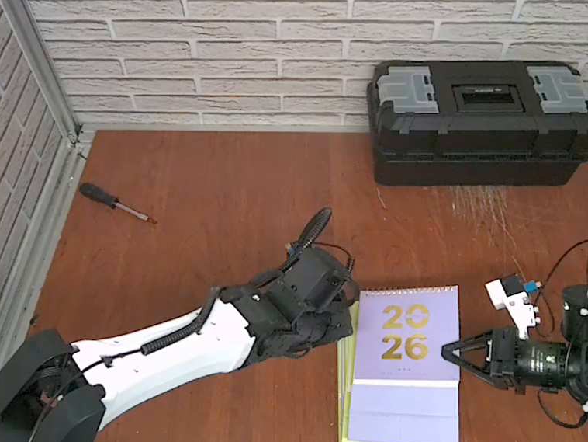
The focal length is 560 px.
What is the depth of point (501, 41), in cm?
111.5
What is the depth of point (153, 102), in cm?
122.1
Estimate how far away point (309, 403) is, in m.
0.866
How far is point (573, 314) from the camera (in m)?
0.660
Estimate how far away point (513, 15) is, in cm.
107.0
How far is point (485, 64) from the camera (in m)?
1.143
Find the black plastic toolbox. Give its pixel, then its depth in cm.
(434, 123), 101.5 cm
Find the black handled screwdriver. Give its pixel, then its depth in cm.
(89, 189), 111.0 cm
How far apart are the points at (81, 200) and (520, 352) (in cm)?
84.7
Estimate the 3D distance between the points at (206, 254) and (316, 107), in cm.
41.3
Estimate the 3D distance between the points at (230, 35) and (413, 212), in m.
0.497
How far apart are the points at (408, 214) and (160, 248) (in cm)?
47.5
